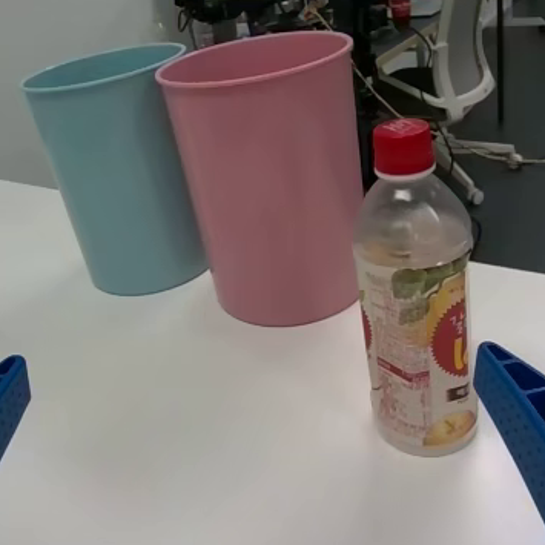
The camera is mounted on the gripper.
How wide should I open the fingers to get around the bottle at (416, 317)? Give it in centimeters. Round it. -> 6 cm
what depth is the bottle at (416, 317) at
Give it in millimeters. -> 334 mm
